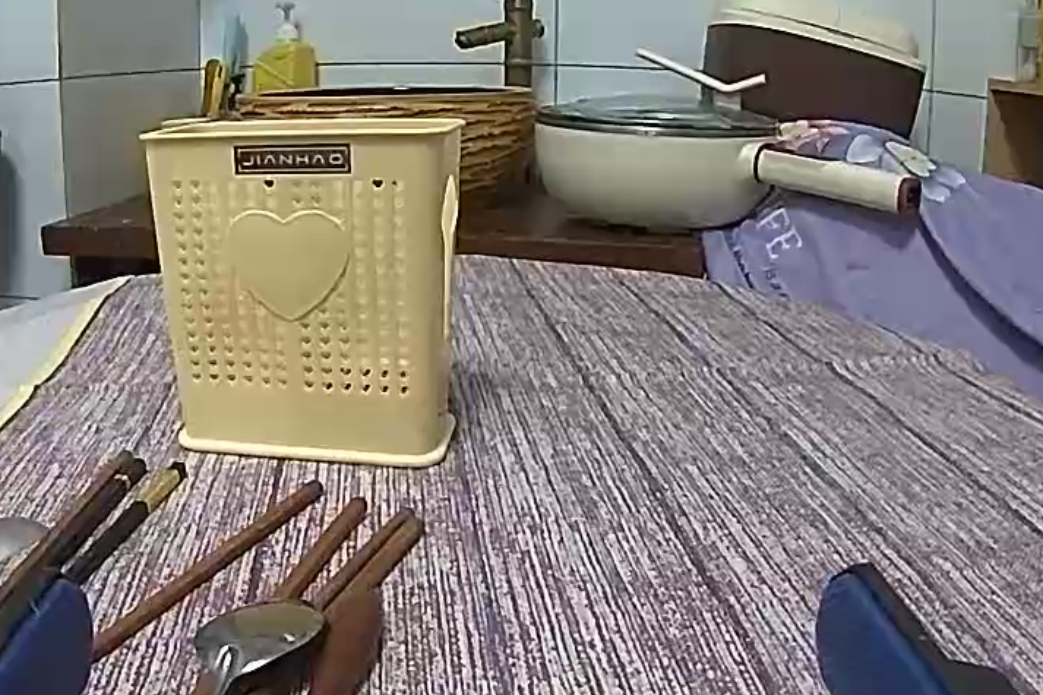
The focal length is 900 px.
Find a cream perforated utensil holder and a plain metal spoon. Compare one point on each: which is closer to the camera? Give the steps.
Cream perforated utensil holder: pixel (300, 234), depth: about 39.2 cm
Plain metal spoon: pixel (8, 539), depth: about 33.4 cm
Compare the depths: 33.4 < 39.2
Closer to the camera: plain metal spoon
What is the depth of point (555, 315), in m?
0.654
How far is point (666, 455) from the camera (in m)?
0.425
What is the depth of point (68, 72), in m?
1.091
